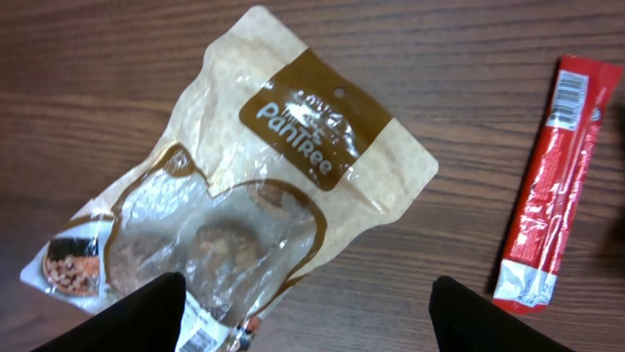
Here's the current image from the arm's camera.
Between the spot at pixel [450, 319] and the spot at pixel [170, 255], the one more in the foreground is the spot at pixel [450, 319].
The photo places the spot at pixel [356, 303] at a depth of 21 centimetres.
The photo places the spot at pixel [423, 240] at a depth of 20 centimetres.
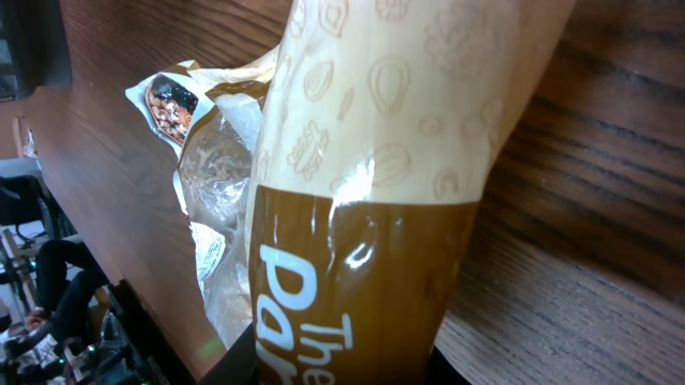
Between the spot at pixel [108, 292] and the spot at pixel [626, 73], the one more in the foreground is the spot at pixel [626, 73].
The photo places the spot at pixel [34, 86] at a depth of 37 centimetres.
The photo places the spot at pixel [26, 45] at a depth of 33 centimetres.
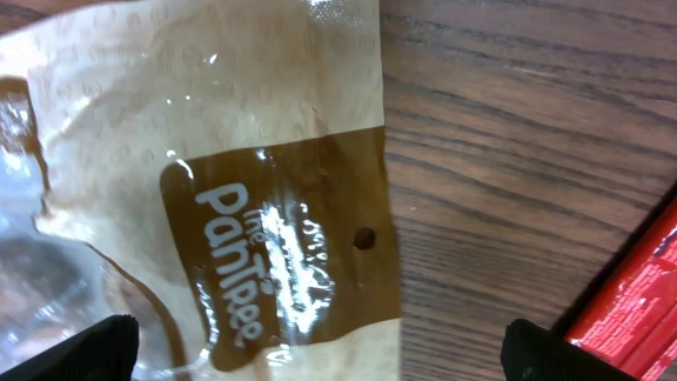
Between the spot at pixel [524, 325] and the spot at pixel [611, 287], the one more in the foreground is the spot at pixel [524, 325].
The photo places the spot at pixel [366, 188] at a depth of 12 centimetres.
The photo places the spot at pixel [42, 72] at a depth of 10 centimetres.
